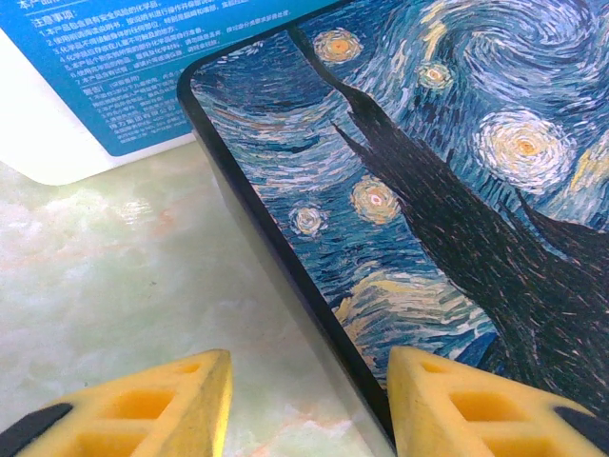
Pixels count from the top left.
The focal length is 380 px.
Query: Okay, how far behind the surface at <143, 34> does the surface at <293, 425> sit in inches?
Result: The surface at <293, 425> sits 1.2 inches further back.
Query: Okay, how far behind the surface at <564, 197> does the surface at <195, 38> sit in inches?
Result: The surface at <195, 38> sits 1.1 inches further back.
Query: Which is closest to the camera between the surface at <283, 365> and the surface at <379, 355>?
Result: The surface at <379, 355> is in front.
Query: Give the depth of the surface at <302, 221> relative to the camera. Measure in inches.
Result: About 4.2 inches.
